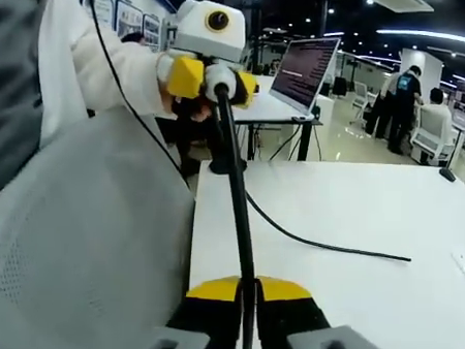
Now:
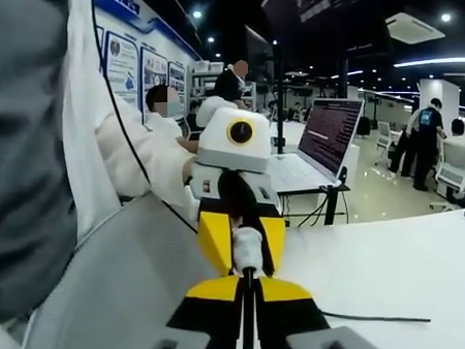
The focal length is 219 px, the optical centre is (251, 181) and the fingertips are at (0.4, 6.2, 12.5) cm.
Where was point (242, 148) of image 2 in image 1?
[218, 35]
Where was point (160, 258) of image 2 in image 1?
[126, 177]
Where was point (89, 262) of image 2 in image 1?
[50, 163]
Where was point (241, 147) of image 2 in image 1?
[217, 34]
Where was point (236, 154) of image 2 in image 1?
[211, 40]
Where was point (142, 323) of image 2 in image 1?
[101, 240]
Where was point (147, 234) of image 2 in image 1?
[113, 149]
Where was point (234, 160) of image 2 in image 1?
[209, 46]
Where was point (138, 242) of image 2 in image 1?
[104, 152]
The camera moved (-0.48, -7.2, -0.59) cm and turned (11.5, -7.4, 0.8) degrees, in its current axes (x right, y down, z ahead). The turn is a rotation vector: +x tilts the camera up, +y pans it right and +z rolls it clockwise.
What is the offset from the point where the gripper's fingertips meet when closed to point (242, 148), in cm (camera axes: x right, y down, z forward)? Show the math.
Match in image 1: (218, 35)
Lens distortion: too large to triangulate
Depth by eye ~ 21.6 cm
Right of the camera ~ -1.0 cm
Down from the camera ~ -3.4 cm
From the fingertips = (right, down, depth) - fingertips = (-1.0, -3.4, 21.6) - (0.4, 6.2, 12.5) = (-1.4, -9.6, 9.1) cm
Between the fingers? no
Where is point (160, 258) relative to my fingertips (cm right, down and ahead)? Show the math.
Match in image 1: (126, 177)
Lens distortion: too large to triangulate
Depth by eye ~ 30.1 cm
Right of the camera ~ -14.1 cm
Down from the camera ~ 11.9 cm
From the fingertips = (right, down, depth) - fingertips = (-14.1, 11.9, 30.1) - (0.4, 6.2, 12.5) = (-14.5, 5.7, 17.6) cm
Between the fingers? no
